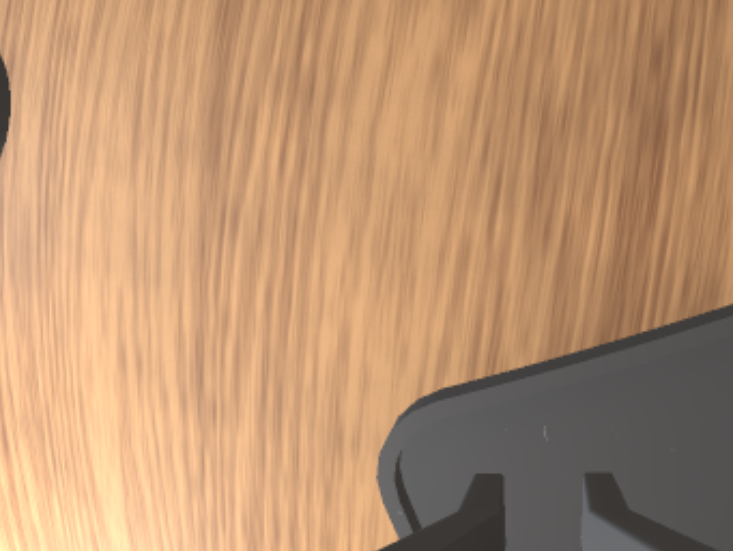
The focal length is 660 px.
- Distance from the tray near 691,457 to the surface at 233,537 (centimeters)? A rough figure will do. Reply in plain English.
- Around 24 centimeters, point to point.
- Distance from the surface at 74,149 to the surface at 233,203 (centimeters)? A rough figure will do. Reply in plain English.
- Around 10 centimeters, point to point.
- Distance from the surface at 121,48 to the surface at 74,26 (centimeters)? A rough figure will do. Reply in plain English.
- Around 4 centimeters, point to point.
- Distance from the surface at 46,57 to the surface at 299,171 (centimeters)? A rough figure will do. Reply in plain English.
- Around 17 centimeters, point to point.
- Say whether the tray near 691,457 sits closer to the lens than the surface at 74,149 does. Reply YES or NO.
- YES.
